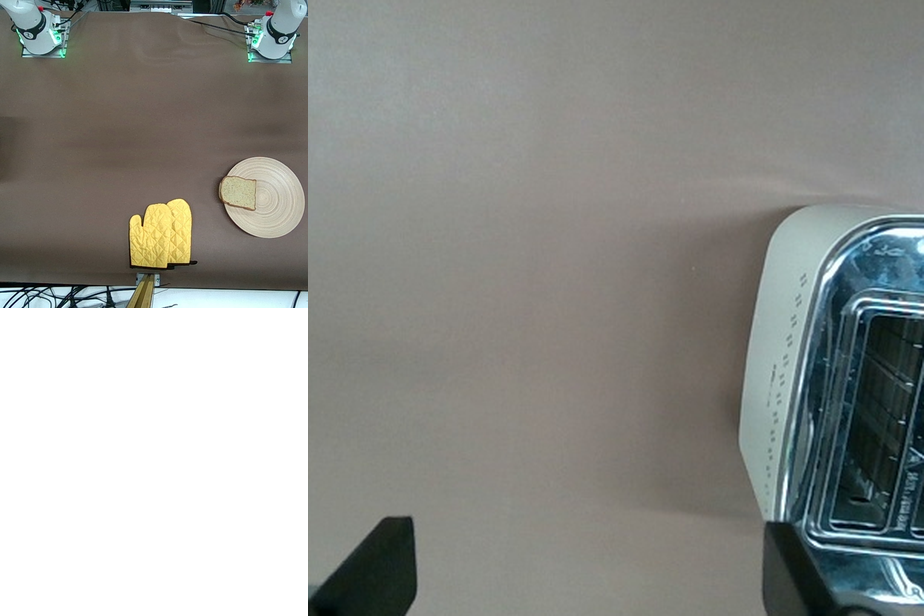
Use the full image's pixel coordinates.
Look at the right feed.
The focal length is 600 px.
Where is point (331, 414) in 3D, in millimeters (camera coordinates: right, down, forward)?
(-266, 100, 559)

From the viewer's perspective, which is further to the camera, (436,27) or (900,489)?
(436,27)

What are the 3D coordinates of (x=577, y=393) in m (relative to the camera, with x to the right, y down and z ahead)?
(-0.035, 0.078, 0.542)

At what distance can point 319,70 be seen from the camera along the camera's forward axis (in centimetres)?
49.4

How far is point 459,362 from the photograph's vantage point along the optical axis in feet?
1.777

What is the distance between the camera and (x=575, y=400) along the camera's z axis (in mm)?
544

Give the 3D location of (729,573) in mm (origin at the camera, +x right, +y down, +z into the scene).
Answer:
(113, 263, 576)

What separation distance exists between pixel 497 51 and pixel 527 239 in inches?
6.04

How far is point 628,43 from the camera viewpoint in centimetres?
47.7

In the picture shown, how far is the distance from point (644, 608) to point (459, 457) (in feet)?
0.794

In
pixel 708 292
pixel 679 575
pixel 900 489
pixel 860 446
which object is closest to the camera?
pixel 900 489

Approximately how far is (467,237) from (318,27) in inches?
8.05

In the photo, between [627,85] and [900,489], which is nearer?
[900,489]

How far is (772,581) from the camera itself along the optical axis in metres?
0.137

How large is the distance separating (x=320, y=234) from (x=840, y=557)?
482 mm

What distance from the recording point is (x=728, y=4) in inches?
18.38

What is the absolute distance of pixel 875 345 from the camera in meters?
0.383

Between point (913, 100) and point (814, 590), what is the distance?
0.471m

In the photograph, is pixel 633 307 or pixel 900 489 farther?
pixel 633 307

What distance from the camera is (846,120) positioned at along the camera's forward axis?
481mm

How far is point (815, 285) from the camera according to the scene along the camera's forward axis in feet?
1.110

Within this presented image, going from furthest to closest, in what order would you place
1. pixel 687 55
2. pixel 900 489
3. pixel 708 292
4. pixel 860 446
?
pixel 708 292 → pixel 687 55 → pixel 860 446 → pixel 900 489

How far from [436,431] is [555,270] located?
0.192m
